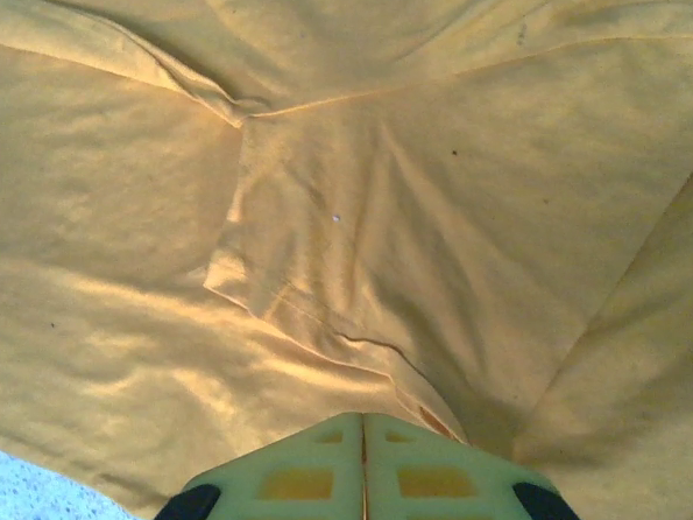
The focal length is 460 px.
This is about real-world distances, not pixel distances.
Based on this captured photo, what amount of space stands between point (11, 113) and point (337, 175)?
222 millimetres

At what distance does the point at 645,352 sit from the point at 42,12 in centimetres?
37.9

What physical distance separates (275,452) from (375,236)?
0.142m

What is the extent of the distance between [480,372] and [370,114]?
0.126m

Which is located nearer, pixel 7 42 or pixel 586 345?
pixel 586 345

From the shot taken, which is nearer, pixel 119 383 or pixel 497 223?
pixel 497 223

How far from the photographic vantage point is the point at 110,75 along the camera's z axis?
26.7 cm

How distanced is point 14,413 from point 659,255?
1.074 ft

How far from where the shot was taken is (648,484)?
0.162 m

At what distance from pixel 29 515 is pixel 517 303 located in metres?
0.270

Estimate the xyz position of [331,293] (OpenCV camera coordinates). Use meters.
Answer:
(-0.007, 0.015, 0.208)

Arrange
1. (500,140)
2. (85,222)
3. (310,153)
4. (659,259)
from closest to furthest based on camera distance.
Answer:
(659,259) → (500,140) → (310,153) → (85,222)

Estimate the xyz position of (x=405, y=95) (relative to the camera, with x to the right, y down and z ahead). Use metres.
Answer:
(0.028, -0.076, 0.212)

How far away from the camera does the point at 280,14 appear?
0.238m

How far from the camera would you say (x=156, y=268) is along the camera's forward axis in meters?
0.238

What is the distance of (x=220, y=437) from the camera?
214 mm

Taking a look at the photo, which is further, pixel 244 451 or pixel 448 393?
pixel 244 451

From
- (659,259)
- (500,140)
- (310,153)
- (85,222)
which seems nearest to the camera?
(659,259)

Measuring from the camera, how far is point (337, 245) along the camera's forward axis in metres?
0.210

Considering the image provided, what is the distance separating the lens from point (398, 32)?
21.7cm

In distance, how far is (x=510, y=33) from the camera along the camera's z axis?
201mm

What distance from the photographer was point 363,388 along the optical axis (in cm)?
19.7

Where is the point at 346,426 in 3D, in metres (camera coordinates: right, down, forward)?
(0.000, 0.030, 0.083)
